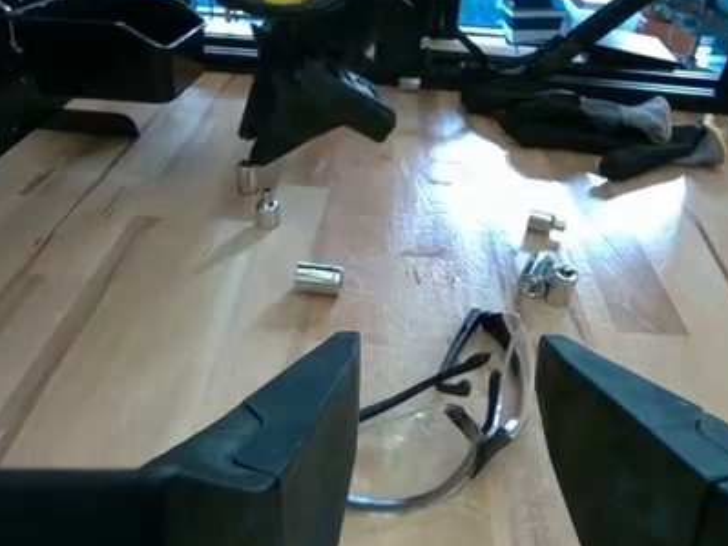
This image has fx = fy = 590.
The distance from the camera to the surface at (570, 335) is 0.33 metres.
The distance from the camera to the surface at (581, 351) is 0.09 metres.
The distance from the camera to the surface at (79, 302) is 0.33 metres.
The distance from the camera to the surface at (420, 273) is 0.37 metres.
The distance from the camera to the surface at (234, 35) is 0.67 metres.
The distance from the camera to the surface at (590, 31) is 0.59 metres.
